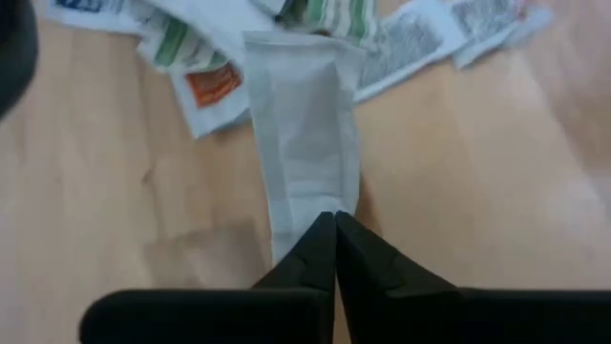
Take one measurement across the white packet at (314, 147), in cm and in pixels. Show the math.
Physical span ≈ 3.7 cm
Opposite edges: (258, 147), (359, 147)
Span in pixels = 359 − 258 = 101 px
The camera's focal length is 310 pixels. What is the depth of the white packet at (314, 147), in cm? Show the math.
Depth = focal length × physical span ÷ span in pixels = 310 × 3.7 ÷ 101 = 11.4 cm
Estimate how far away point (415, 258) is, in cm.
11.2
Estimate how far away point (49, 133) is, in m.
0.118
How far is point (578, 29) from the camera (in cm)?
14.3
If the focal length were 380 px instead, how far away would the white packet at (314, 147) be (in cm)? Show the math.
Depth = focal length × physical span ÷ span in pixels = 380 × 3.7 ÷ 101 = 13.9 cm
